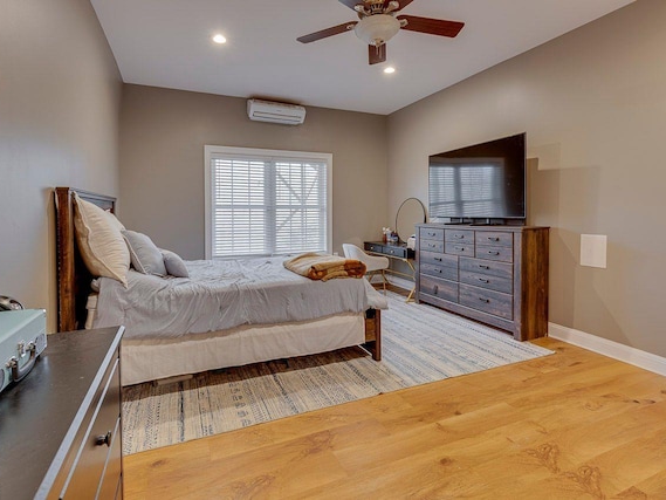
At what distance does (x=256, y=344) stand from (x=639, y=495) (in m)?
2.06

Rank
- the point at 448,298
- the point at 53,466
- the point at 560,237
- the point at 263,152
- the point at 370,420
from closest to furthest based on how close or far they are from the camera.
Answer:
the point at 53,466, the point at 370,420, the point at 560,237, the point at 448,298, the point at 263,152

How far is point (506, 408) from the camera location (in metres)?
2.20

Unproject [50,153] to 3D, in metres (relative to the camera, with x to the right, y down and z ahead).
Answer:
(-1.52, -0.52, 1.88)

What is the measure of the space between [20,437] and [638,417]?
280 centimetres

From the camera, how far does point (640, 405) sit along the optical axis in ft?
7.37

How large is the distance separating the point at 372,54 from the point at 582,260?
99.1 inches

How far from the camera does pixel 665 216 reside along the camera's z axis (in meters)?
2.71

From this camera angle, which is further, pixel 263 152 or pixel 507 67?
pixel 263 152

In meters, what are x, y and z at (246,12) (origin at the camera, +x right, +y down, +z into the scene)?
(-0.69, -1.88, 2.83)

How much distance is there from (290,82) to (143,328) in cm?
335

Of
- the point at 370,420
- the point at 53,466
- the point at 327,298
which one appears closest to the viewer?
the point at 53,466

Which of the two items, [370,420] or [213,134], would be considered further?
[213,134]

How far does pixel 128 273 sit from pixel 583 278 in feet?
11.9

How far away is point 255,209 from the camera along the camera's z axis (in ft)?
16.6

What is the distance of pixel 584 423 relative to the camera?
6.72 feet

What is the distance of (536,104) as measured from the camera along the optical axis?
3.60 meters

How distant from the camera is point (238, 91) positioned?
181 inches

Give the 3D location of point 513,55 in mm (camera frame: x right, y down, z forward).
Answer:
(1833, -1983, 3748)

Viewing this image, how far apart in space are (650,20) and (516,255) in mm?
1961

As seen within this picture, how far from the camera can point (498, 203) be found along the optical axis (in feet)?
12.1

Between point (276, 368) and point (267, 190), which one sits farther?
point (267, 190)

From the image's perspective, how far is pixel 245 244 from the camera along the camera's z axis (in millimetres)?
5038
